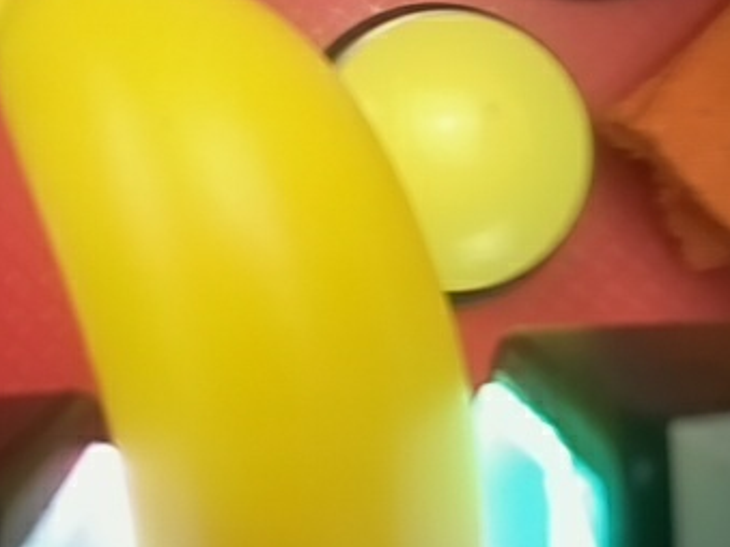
What distance is the yellow button at (476, 145) from the camera at? Report lengths in centimetres.
17.7
How far back from the lens is point (474, 48)? Report lengths in centimetres.
17.8
Depth reading at point (504, 188)? Report lengths in centimetres.
18.0
depth from camera for point (367, 9)
Report lengths in centimetres.
20.3
Next: point (61, 315) or point (457, 160), which is closer to the camera?
point (457, 160)
What's the depth to point (563, 18)? Report lengths in centimetres.
20.8
How far away does point (700, 194) sit from the point where this was shot? Report lengths in centimetres.
18.1
